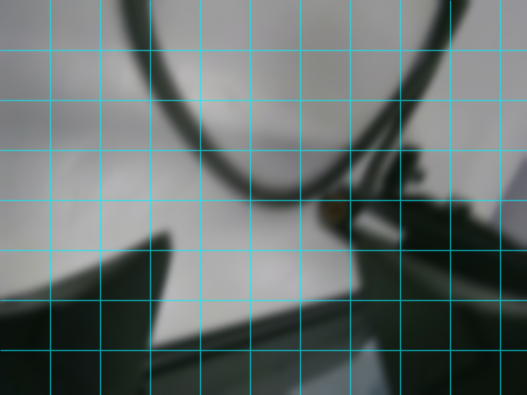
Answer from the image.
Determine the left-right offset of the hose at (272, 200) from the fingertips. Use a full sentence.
To be in line with the hose at (272, 200), the fingertips should slide 0.7 cm to the right.
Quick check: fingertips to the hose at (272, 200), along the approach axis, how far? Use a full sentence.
Projected onto the approach axis, the distance from the fingertips to the hose at (272, 200) comes to 9.8 cm.
